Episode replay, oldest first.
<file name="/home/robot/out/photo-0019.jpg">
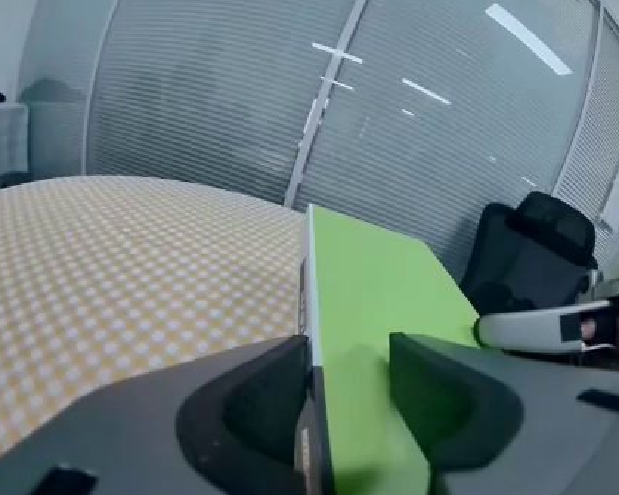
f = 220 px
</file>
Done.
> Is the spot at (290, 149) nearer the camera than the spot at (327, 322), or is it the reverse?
spot at (327, 322)
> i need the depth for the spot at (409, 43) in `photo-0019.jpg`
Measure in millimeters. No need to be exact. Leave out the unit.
526
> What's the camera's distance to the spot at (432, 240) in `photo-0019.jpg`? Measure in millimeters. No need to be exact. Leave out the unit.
829
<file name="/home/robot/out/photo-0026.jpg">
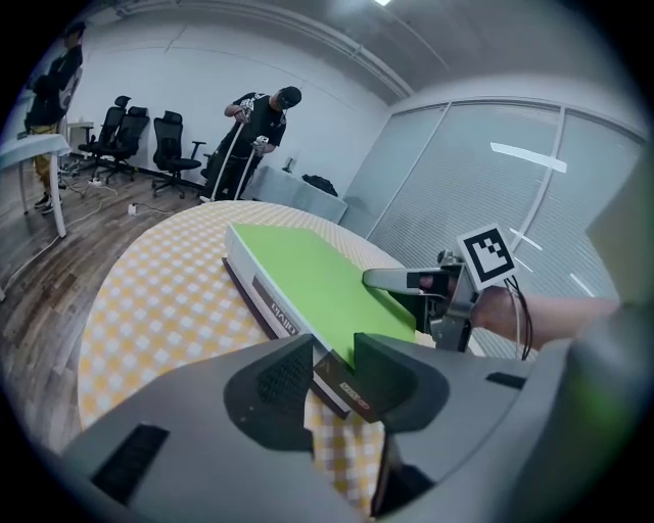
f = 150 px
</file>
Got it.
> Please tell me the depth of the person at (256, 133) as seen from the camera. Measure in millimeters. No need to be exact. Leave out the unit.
1031
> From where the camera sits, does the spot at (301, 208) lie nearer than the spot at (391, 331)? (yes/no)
No
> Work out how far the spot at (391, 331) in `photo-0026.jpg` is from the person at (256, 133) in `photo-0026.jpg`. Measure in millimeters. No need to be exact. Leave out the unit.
1626
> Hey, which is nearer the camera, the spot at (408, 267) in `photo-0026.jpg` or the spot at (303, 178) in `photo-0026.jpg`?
spot at (408, 267) in `photo-0026.jpg`
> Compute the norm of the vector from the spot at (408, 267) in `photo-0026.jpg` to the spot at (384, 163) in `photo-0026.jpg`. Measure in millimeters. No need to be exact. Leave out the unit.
1343
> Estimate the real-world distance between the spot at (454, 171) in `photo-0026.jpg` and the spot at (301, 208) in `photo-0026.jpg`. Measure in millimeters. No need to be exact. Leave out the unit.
1723
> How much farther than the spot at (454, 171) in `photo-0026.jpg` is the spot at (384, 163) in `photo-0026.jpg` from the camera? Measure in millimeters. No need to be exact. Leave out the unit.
764
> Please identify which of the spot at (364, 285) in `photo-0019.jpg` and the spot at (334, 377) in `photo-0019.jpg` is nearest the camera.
spot at (334, 377) in `photo-0019.jpg`
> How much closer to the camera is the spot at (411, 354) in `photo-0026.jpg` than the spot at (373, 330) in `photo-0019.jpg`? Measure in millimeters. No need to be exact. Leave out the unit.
54
